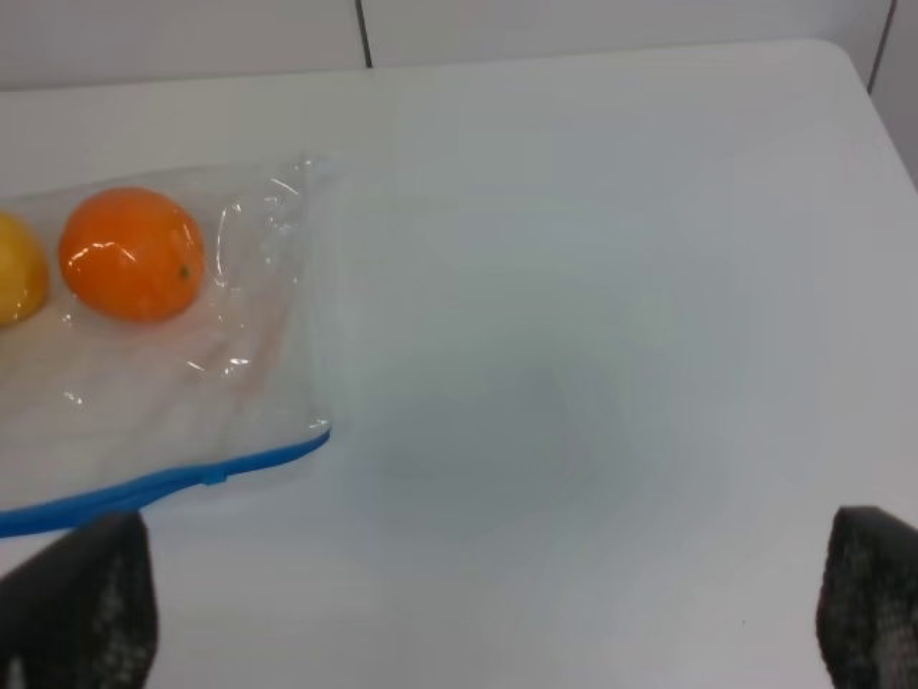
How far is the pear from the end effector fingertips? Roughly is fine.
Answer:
17 inches, roughly.
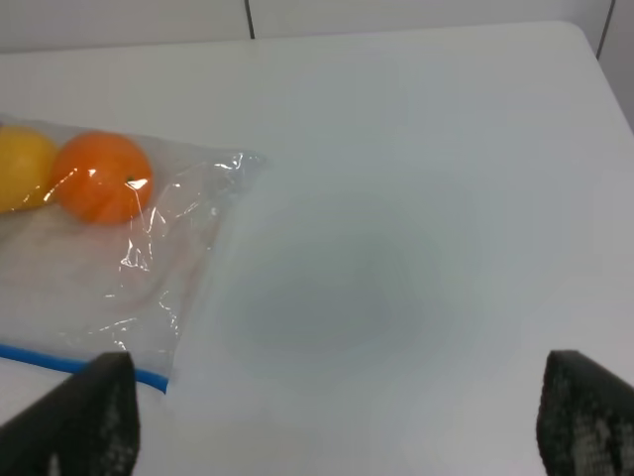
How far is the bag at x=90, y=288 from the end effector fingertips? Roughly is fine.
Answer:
15 inches, roughly.
